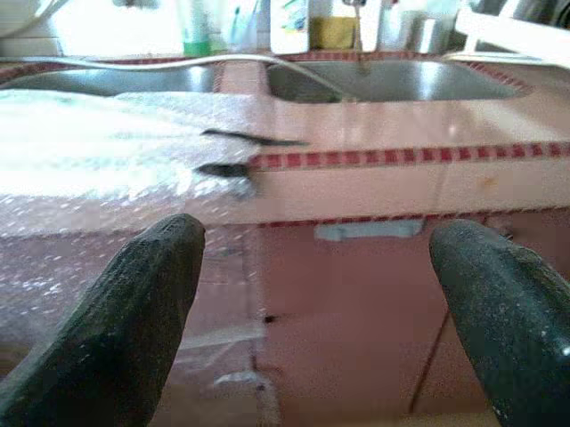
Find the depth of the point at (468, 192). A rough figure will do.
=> 404mm
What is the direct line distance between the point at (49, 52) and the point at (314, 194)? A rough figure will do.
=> 743mm
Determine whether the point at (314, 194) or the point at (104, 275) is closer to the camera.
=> The point at (104, 275)
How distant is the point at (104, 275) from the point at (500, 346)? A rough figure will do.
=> 76mm
